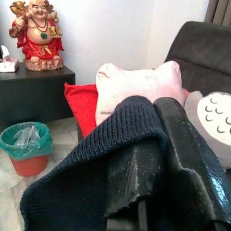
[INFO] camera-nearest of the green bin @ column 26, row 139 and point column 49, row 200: point column 49, row 200
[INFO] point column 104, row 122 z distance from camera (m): 0.07
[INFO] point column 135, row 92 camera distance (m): 0.73
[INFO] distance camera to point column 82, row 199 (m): 0.08
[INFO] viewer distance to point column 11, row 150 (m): 1.03
